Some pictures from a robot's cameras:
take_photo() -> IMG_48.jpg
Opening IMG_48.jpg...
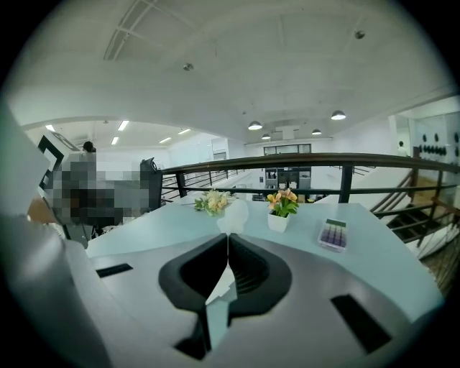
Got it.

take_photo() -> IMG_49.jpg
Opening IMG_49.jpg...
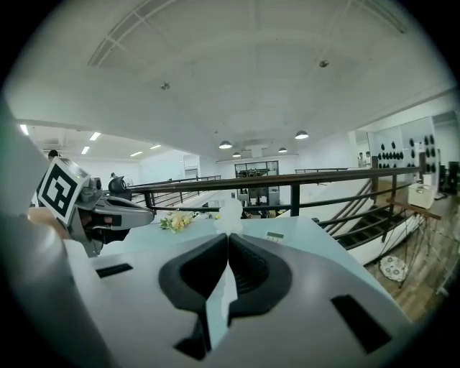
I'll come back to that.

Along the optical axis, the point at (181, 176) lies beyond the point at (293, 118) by 1.53 metres.
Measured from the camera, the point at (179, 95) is 2.43 metres away.
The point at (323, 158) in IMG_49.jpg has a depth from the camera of 3.73 metres.
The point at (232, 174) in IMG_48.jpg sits 5.72 metres from the camera.
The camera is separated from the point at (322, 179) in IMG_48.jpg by 5.25 metres.
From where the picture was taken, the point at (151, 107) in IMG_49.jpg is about 2.13 metres away.
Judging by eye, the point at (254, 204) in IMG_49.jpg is 7.69 metres from the camera.
